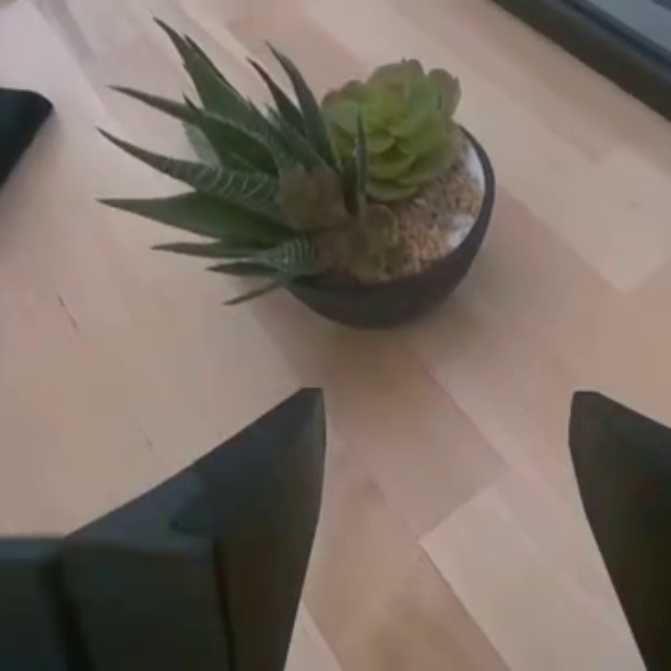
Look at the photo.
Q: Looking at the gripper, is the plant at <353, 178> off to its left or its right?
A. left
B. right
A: A
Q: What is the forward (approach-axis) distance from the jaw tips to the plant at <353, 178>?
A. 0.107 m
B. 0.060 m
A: A
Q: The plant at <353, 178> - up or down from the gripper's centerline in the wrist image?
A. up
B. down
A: A
